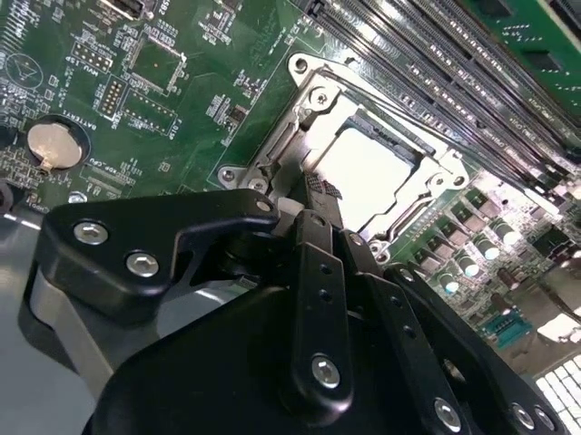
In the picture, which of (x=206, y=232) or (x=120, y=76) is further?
(x=120, y=76)

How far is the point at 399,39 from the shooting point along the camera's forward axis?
0.13 m

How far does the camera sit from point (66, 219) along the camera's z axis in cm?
7.0

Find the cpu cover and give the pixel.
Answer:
(304, 136)

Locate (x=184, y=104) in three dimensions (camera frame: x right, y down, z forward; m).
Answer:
(-0.042, -0.045, 0.144)

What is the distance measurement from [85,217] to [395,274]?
0.09 meters

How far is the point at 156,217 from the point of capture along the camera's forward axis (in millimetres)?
83

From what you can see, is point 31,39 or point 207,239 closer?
point 207,239

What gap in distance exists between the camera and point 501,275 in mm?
207

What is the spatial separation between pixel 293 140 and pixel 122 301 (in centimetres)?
10.1

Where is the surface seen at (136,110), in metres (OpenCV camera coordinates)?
(-0.061, -0.042, 0.143)

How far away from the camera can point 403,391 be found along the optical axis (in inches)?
2.67

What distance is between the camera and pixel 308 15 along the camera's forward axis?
0.423 feet

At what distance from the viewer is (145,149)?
6.01 inches

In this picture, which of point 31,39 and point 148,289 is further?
point 31,39

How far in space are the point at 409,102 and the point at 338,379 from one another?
122mm

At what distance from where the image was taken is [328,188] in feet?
0.50

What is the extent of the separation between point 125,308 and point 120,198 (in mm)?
115
